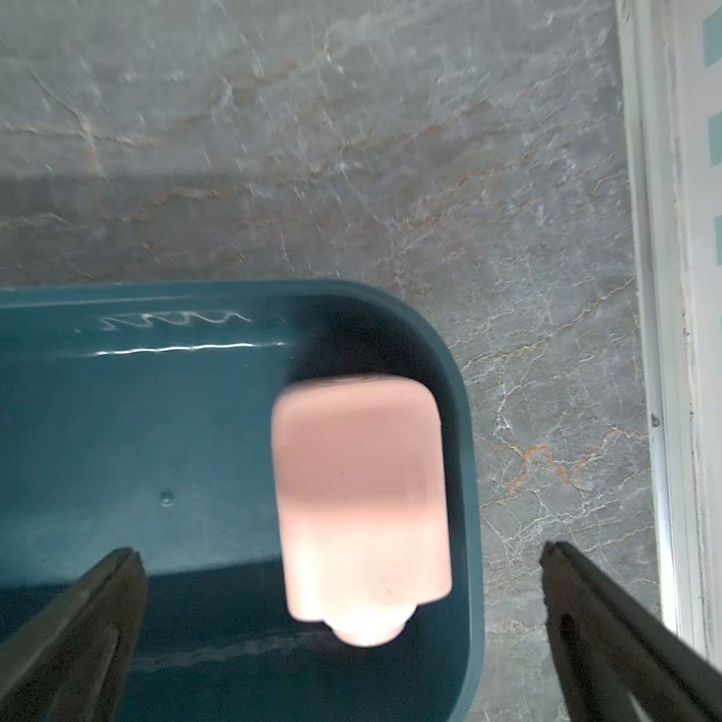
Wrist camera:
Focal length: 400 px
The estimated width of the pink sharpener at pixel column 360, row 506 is 2in.
